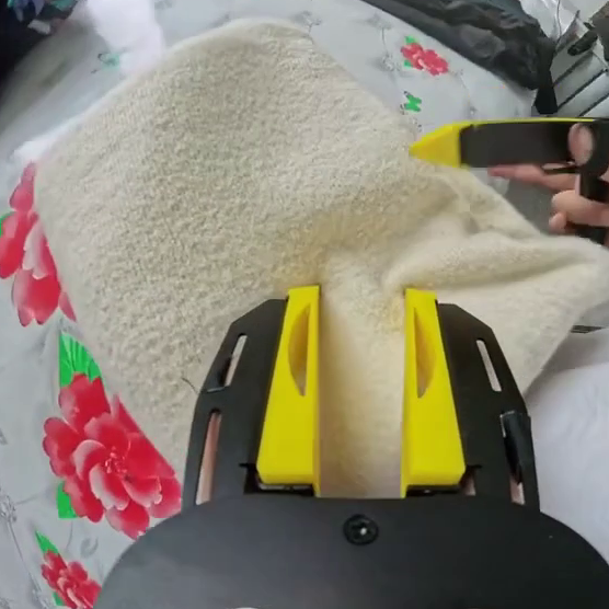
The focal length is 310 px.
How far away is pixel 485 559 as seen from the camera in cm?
3.7

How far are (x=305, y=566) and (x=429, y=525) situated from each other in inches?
0.93

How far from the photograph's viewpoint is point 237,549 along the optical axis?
0.046 meters

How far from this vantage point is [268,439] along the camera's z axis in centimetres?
7.2

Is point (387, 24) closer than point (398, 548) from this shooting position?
No

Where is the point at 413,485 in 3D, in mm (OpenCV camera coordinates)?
(23, 42, 61)

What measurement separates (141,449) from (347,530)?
207 mm

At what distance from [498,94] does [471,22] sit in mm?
181

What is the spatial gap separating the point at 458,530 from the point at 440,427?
0.093 feet

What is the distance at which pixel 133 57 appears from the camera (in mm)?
284

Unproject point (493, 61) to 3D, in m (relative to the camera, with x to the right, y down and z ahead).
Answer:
(0.316, -0.439, 0.374)

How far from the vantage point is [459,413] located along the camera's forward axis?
0.230ft

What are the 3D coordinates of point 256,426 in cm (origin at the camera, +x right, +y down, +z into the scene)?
(-1.3, 3.0, 7.5)

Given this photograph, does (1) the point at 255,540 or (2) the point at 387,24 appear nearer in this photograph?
(1) the point at 255,540

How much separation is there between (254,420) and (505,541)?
0.206 ft

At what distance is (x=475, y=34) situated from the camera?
36.4cm

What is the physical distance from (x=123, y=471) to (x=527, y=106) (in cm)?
74.8

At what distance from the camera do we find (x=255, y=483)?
66mm

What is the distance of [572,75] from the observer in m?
0.790

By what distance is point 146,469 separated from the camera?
0.641 ft
